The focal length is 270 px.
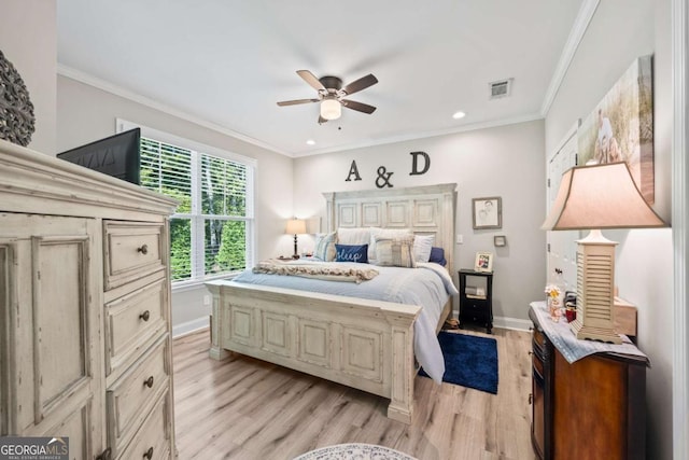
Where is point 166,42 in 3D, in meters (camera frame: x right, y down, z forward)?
(-1.34, -1.41, 2.03)

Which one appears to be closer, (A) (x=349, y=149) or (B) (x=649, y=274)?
(B) (x=649, y=274)

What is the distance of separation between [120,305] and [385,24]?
2.17 metres

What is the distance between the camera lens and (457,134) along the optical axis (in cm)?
376

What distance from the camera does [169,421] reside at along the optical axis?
3.51 ft

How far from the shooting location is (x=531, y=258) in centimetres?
331

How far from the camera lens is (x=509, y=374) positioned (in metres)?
2.31

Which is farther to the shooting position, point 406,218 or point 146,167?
point 406,218

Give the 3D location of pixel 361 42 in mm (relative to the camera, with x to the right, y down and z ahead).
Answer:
(126, -1415, 2035)

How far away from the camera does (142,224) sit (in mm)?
883

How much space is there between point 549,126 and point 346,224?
9.55 feet

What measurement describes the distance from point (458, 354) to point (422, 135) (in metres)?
2.94

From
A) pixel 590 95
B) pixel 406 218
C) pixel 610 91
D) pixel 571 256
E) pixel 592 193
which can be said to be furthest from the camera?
pixel 406 218

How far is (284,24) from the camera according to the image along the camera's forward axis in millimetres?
1854

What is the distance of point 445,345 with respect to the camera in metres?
2.90

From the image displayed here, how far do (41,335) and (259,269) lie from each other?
2247 millimetres

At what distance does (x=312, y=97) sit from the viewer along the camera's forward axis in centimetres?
296

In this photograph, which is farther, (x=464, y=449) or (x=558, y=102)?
(x=558, y=102)

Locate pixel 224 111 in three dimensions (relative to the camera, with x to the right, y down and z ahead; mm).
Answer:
(-1443, -1423, 3238)

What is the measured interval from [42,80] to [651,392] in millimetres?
2601

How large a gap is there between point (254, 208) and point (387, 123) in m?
2.35

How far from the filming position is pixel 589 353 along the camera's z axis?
38.4 inches

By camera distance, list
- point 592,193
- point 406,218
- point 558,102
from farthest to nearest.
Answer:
point 406,218
point 558,102
point 592,193
